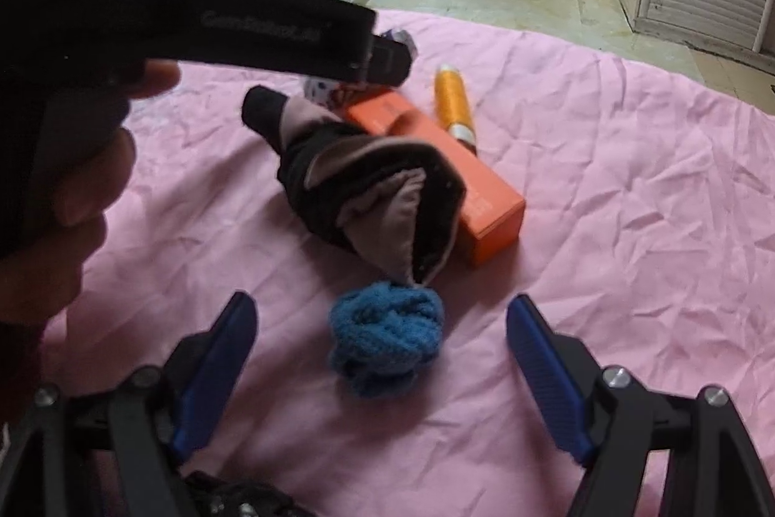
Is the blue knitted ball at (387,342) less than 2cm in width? No.
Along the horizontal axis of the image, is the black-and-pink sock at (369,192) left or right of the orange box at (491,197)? left
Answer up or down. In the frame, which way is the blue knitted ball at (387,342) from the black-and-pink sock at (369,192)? down
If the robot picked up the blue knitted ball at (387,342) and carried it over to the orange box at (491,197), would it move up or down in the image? up
